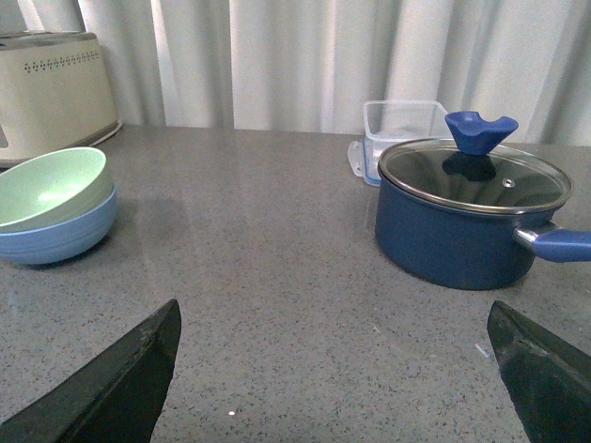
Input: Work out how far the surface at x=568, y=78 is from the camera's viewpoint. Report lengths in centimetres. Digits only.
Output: 69.1
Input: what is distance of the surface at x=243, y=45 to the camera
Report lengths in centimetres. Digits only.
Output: 69.8
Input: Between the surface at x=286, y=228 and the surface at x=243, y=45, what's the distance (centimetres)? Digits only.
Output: 43.1
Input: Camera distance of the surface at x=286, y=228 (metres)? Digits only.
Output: 0.442
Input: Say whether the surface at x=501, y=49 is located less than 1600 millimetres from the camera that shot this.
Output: Yes
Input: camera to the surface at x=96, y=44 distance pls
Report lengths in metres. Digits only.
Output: 0.693
